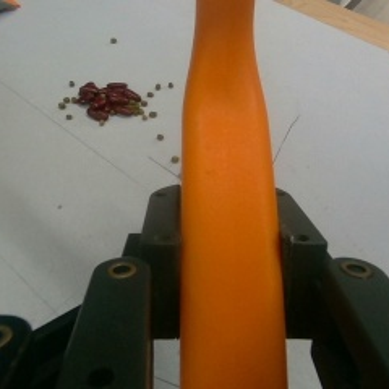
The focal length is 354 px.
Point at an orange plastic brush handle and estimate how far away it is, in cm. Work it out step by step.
Pixel: (229, 162)
Edge pixels: (181, 196), (275, 193)
Span in the image = sqrt((275 - 181)**2 + (196 - 193)**2) = 94 px
Actual span ~ 2.3 cm
Depth = focal length * actual span / span in the image = 354 * 2.3 / 94 = 8.7 cm
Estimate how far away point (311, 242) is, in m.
0.077
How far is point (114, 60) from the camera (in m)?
0.318
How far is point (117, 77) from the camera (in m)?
0.305
